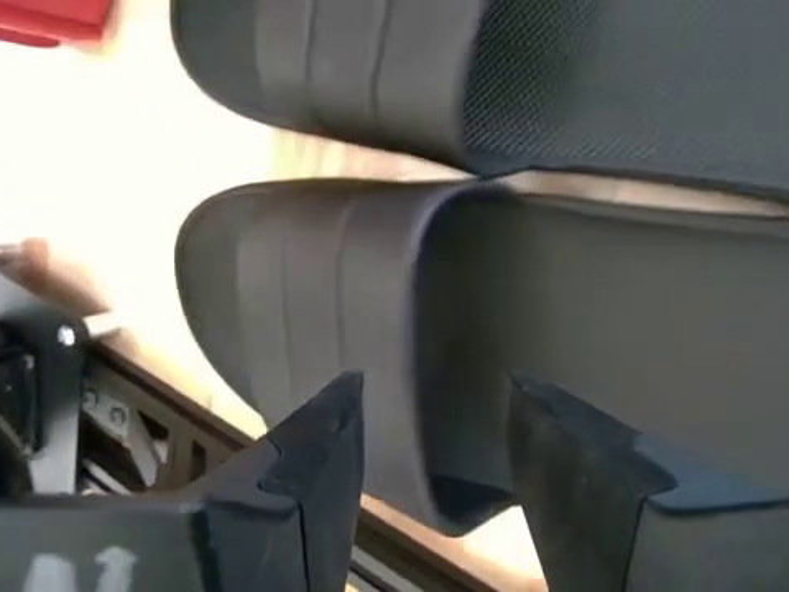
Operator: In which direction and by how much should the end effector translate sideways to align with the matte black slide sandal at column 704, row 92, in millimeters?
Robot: About 64 mm right.
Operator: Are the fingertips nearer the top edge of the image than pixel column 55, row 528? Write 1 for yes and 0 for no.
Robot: 1.
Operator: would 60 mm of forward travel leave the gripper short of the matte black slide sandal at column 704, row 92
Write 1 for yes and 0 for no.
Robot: 0
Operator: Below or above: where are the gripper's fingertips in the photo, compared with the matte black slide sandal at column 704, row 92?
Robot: In the photo, the gripper's fingertips are below the matte black slide sandal at column 704, row 92.
